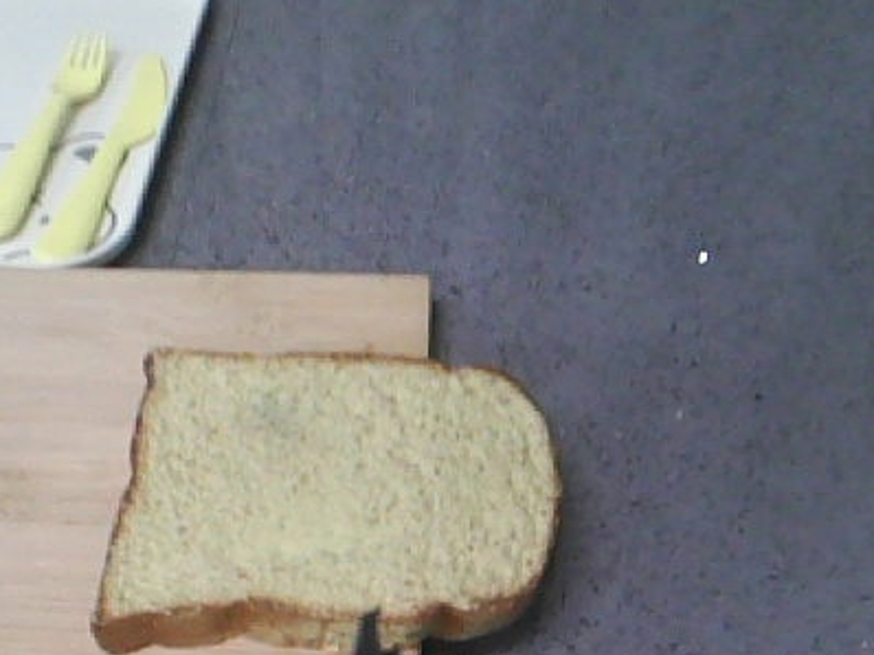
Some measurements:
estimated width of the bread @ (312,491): 13.9cm.
